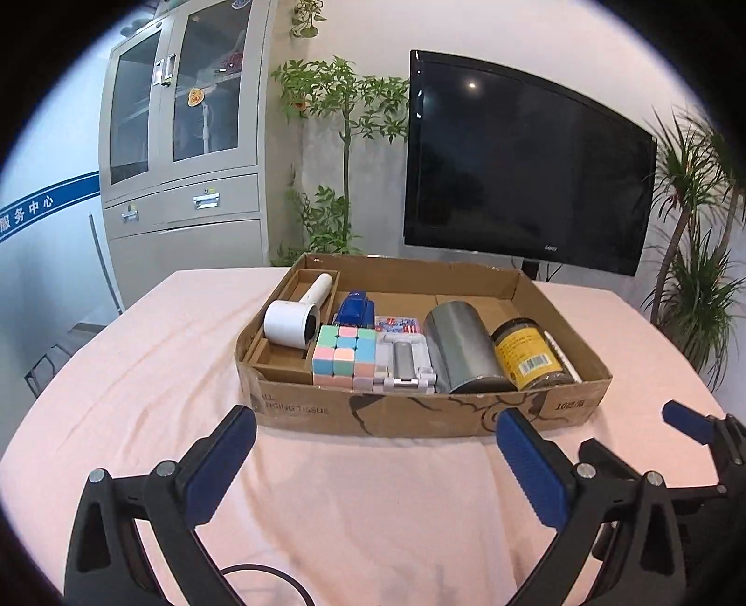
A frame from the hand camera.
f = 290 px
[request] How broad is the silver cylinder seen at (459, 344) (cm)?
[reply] 7 centimeters
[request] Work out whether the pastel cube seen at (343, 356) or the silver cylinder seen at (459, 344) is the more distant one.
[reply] It would be the silver cylinder.
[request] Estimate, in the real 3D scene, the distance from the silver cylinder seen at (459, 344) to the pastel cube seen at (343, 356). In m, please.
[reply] Roughly 0.13 meters.
